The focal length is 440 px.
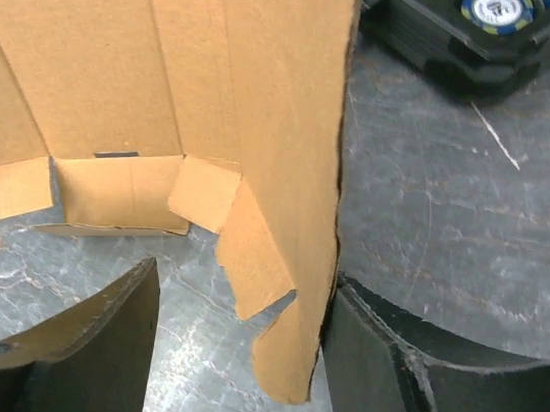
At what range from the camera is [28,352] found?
0.068 metres

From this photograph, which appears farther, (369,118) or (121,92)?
(369,118)

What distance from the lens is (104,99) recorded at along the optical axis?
25.1cm

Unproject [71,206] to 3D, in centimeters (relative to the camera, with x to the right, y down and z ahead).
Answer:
(-13.4, 0.0, 28.1)

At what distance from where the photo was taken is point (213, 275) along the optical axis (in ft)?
0.912

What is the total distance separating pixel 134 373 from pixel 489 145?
0.883 feet

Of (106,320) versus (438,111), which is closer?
(106,320)

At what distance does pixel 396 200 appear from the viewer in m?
0.287

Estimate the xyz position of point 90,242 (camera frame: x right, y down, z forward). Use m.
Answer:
(-0.130, 0.025, 0.300)

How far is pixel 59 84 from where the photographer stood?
0.243m

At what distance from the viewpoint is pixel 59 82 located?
0.242 m

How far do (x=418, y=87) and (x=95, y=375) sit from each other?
30.4cm

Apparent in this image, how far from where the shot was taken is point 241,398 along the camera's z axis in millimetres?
243

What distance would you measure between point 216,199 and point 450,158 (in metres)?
0.154

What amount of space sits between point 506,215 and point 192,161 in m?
0.194

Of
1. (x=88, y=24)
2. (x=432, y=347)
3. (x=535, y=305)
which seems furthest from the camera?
(x=535, y=305)

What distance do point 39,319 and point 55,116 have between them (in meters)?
0.133

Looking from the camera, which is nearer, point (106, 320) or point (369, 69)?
point (106, 320)

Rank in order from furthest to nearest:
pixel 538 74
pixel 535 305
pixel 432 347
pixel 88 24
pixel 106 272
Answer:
pixel 538 74 → pixel 106 272 → pixel 535 305 → pixel 88 24 → pixel 432 347

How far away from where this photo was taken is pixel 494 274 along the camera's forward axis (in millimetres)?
258

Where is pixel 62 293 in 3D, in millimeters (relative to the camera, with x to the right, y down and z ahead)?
(-143, 59, 284)

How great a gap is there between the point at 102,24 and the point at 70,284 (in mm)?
167

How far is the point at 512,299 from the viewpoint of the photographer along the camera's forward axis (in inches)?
9.89
